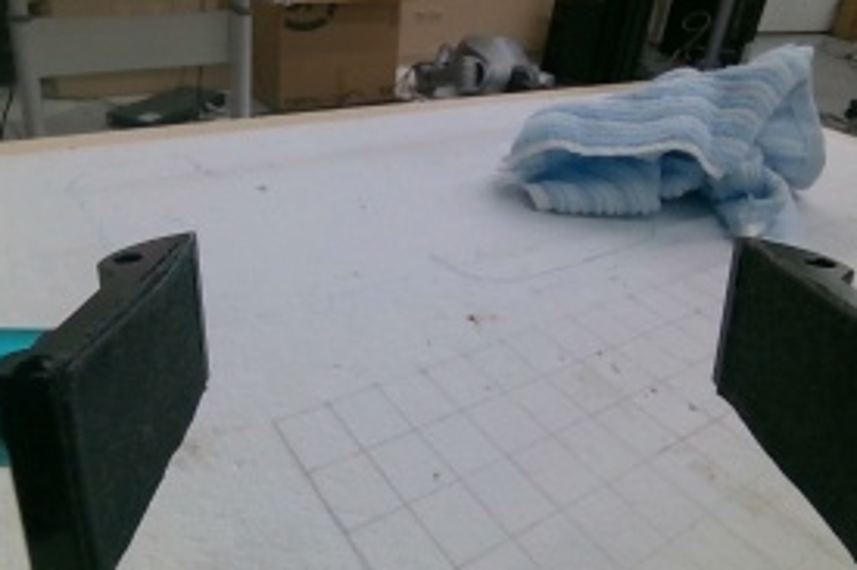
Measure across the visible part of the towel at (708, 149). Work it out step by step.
Physical size ≈ 20.1 cm
Endpoints: (509, 176), (822, 135)
Apparent size = √((822 - 509)² + (176 - 135)²) = 316 px
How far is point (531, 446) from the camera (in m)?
0.220
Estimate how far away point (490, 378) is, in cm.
25.0
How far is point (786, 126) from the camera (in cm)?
42.3
